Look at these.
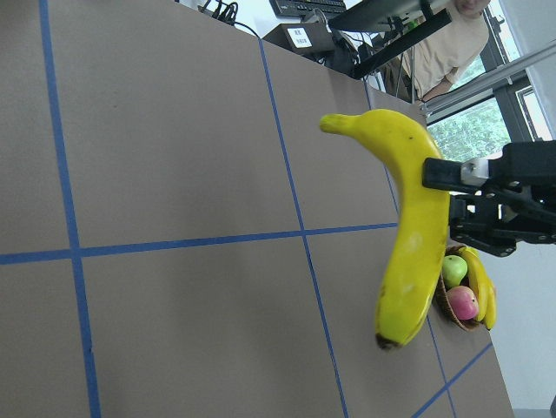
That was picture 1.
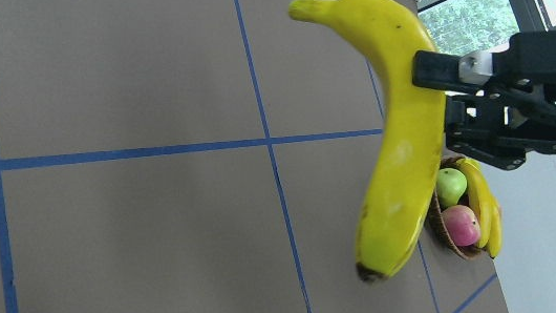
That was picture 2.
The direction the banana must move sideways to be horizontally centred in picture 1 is left.
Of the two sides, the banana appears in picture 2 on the right.
